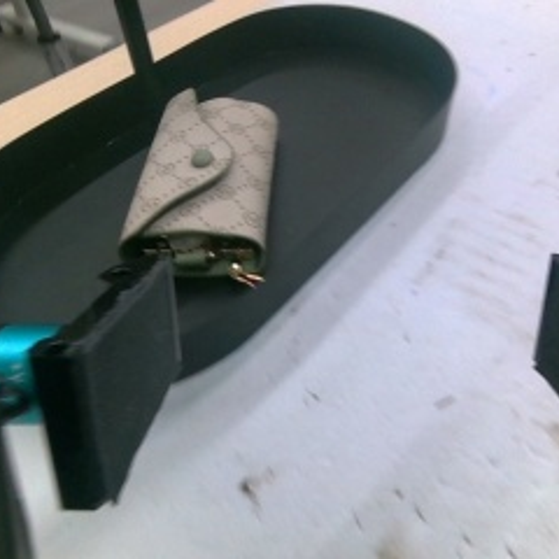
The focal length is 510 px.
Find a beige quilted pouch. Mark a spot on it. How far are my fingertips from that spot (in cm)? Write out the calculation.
Where the fingertips would meet: pixel (358, 308), depth ≈ 11.2 cm
Beige quilted pouch: pixel (196, 215), depth ≈ 21.6 cm
Ahead = object depth - fingertip depth = 21.6 - 11.2 = 10.4 cm
Right of the fingertips ≈ -5.9 cm
Down from the fingertips ≈ -3.4 cm
Distance = √(ahead² + right² + down²) = √(10.4² + (-5.9)² + (-3.4)²) = 12.4 cm
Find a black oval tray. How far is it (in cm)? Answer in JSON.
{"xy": [350, 75], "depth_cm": 32.9}
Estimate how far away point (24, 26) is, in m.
1.62
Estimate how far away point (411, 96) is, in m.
0.31
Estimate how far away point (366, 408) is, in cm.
18.9
